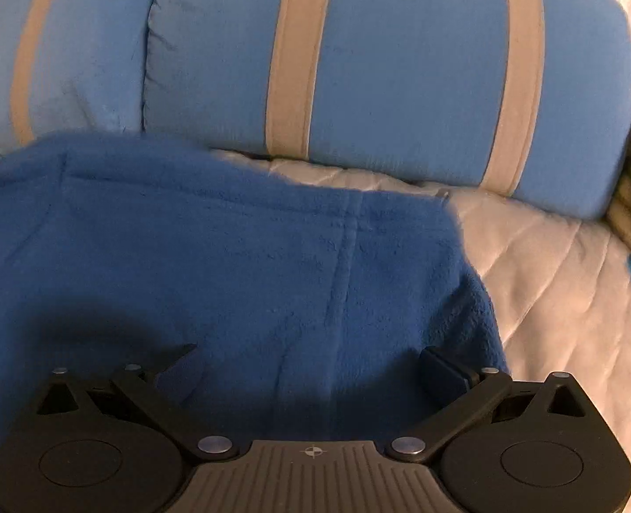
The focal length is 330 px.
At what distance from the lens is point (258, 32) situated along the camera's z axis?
251mm

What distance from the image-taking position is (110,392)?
7.1 cm

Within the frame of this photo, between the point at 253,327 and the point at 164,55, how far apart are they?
1.001 ft

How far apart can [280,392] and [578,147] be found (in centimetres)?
36.4

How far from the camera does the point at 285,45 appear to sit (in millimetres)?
255

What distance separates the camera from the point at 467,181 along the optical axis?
29.5cm

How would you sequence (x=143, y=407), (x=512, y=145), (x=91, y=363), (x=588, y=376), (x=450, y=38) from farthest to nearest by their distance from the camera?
(x=512, y=145) → (x=450, y=38) → (x=588, y=376) → (x=91, y=363) → (x=143, y=407)

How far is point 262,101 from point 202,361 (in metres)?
0.250

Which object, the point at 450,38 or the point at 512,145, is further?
the point at 512,145

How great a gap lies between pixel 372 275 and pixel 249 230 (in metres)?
0.062

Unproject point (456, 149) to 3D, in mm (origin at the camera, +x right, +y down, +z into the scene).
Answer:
(132, -102, 280)

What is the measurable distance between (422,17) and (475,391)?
0.985 feet

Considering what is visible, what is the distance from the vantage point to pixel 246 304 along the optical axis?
0.136 metres

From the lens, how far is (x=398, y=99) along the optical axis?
266 mm

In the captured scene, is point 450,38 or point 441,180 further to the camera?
point 441,180

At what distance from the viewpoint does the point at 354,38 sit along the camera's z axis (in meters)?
0.245

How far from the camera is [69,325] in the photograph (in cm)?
11.6

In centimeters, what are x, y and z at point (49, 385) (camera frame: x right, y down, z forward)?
(-7.3, 3.4, 6.2)

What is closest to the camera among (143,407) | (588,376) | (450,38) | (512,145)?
(143,407)

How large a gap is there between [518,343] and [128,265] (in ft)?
0.729

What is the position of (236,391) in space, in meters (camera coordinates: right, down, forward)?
(-0.029, 0.050, 0.112)

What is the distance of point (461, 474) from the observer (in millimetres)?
44

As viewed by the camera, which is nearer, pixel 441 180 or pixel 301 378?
pixel 301 378
